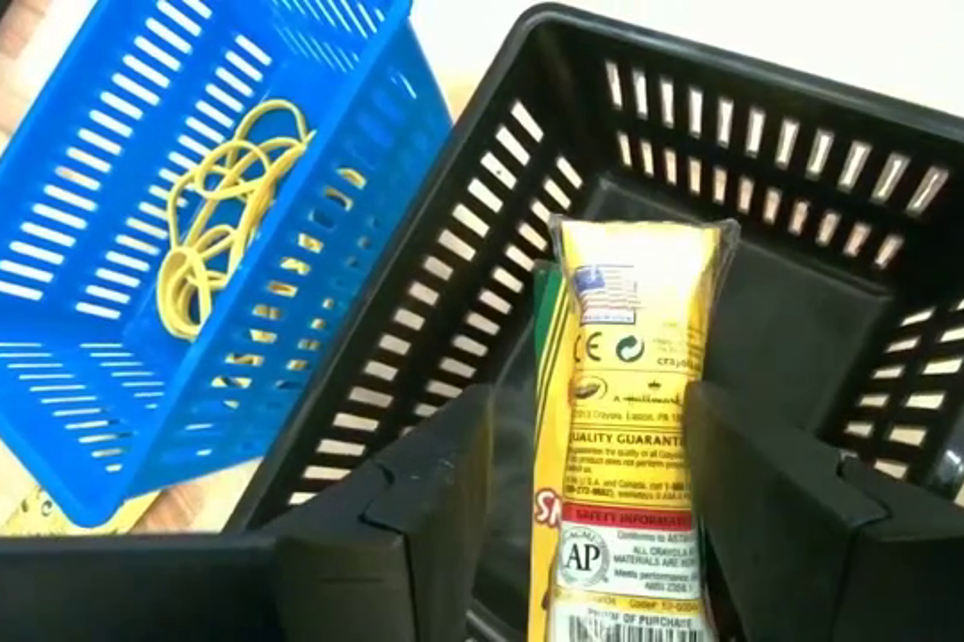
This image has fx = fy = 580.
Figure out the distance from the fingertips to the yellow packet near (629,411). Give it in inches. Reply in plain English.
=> 0.2 inches away.
